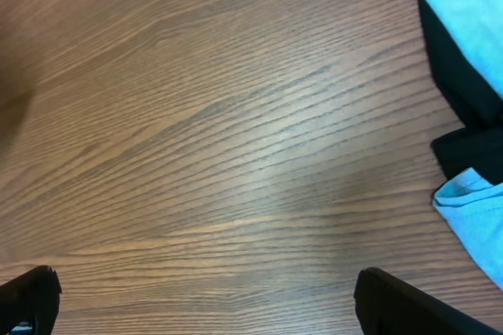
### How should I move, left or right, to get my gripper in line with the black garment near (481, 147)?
Measured against the claw, the black garment near (481, 147) lies right.

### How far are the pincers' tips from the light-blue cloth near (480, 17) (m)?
The distance from the fingertips to the light-blue cloth near (480, 17) is 0.28 meters.

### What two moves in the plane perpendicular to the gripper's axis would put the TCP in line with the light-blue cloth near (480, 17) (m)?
The in-plane displacement from the gripper axis to the light-blue cloth near (480, 17) amounts to 0.20 meters right and 0.08 meters up.

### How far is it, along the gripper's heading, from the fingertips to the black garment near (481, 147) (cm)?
Ignoring sideways offset, the black garment near (481, 147) is ahead of the fingertips along the tool axis by 14 centimeters.

